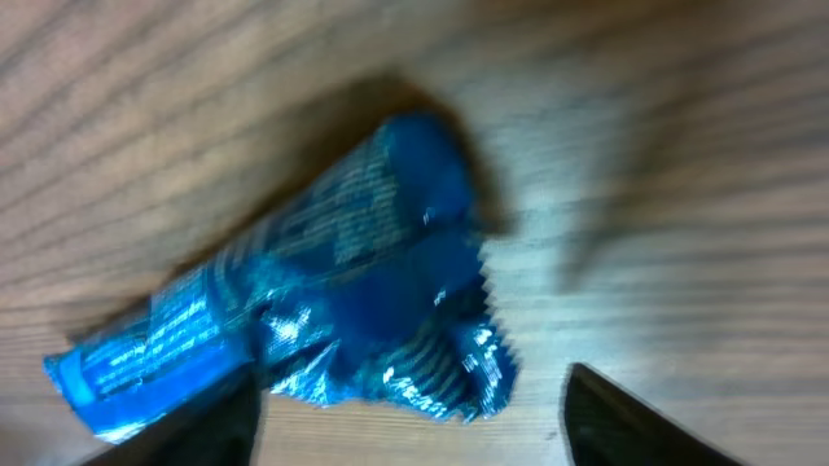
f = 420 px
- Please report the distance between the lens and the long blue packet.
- 3.1in
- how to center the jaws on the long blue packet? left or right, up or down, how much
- left by 0.6in and up by 1.0in
